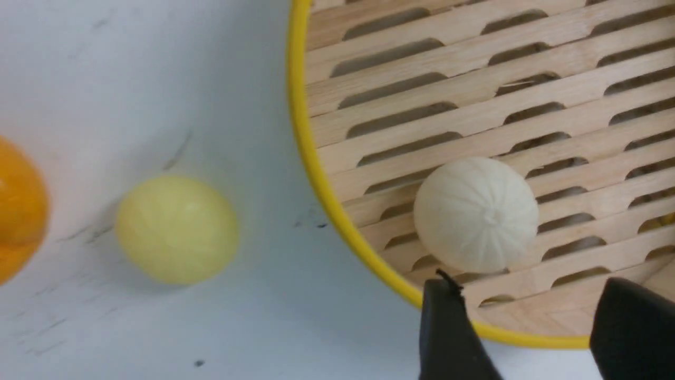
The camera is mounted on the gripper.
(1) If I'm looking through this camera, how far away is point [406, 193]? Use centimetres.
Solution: 21.2
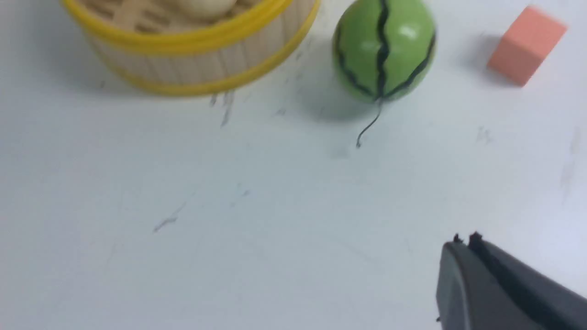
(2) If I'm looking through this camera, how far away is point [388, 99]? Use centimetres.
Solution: 31.4
